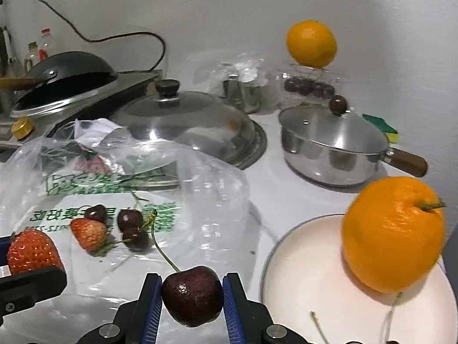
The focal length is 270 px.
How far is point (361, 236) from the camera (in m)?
0.164
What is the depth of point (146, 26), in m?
0.599
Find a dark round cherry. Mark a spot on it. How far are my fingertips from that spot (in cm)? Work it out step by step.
Where the fingertips would meet: at (193, 284), depth ~ 12.9 cm
Dark round cherry: at (193, 296), depth ~ 10.8 cm
Forward = object depth - fingertip depth = 10.8 - 12.9 = -2.1 cm
Right of the fingertips ~ 0.0 cm
Down from the fingertips ~ -0.1 cm
Distance = sqrt(forward**2 + right**2 + down**2) = sqrt((-2.1)**2 + 0.0**2 + (-0.1)**2) = 2.1 cm
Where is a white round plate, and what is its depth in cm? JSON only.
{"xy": [304, 274], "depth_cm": 20.9}
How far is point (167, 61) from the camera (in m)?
0.645
